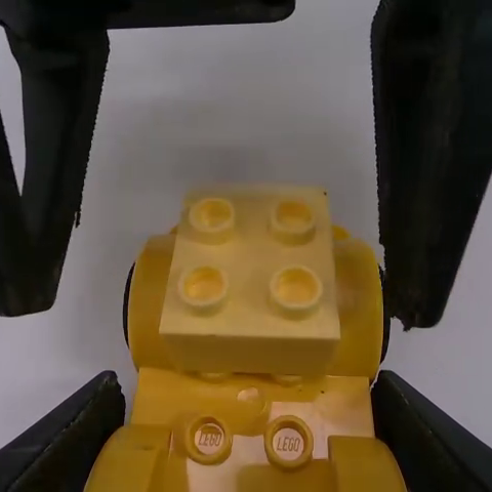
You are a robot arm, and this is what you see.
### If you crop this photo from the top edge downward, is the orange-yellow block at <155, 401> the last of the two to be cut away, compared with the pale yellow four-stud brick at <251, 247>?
Yes

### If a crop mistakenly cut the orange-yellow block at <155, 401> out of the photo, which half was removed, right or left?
Left

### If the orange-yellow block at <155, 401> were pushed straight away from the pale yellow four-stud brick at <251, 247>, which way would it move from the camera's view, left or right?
Left

